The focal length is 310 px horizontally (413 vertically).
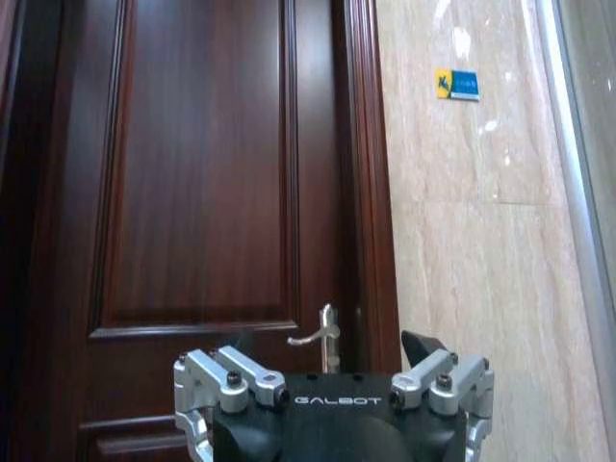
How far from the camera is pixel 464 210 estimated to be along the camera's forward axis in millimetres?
728

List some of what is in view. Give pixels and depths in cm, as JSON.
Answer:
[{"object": "dark door", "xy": [202, 192], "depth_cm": 73.0}]

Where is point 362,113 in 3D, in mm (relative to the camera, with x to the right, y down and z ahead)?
(115, -207, 723)

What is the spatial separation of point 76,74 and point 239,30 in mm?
390

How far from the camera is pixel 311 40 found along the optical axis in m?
0.855

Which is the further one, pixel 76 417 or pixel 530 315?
pixel 530 315

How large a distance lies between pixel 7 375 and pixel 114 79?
505 millimetres

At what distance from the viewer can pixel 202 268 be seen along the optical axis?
69.9cm

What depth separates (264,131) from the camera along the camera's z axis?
2.576 feet

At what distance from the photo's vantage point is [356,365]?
2.216ft

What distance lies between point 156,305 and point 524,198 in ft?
2.871

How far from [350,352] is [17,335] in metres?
0.660

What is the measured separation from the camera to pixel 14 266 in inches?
23.29

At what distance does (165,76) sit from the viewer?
0.765 metres

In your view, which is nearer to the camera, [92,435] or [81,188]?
[92,435]

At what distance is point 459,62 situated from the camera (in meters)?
0.805

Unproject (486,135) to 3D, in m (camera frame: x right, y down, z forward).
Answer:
(0.434, -0.182, 0.778)

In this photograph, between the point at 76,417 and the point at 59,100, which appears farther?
the point at 59,100
